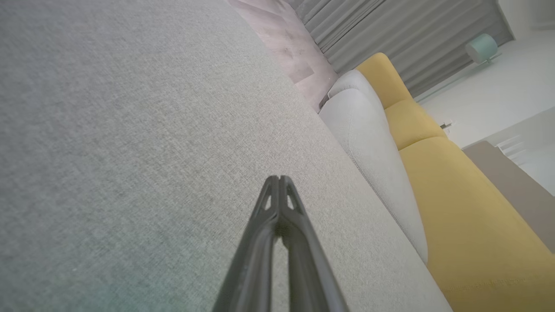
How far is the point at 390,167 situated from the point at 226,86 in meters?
0.747

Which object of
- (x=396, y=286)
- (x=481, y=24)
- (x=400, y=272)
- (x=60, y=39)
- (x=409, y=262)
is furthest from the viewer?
(x=481, y=24)

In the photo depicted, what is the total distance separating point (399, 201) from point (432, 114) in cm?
227.2

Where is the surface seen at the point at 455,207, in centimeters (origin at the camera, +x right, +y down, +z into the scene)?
(77.8, 18.0, 90.1)

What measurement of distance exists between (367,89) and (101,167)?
2009 mm

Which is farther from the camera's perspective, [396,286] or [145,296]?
[396,286]

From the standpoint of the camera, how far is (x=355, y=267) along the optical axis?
0.229m

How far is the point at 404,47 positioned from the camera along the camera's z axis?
9.367 ft

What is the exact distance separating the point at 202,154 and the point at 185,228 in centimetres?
5.5

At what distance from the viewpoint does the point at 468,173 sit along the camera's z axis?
1019mm

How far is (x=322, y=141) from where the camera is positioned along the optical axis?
33.6cm

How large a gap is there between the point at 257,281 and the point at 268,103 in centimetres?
23.0

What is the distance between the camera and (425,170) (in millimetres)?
1218

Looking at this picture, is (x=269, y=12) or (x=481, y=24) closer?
(x=269, y=12)

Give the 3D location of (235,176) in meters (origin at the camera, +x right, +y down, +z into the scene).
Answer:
(-0.034, 0.008, 0.169)

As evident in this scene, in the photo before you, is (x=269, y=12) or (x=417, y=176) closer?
(x=417, y=176)

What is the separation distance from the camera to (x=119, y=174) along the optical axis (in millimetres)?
115

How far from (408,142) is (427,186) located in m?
0.600

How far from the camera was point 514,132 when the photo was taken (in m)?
1.440

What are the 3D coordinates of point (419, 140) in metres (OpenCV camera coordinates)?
(1.027, -0.186, 1.515)

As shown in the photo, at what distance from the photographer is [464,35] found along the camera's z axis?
8.470ft

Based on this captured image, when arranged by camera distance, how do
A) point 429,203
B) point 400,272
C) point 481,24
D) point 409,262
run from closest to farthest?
point 400,272 → point 409,262 → point 429,203 → point 481,24

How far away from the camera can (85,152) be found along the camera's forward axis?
0.107 m
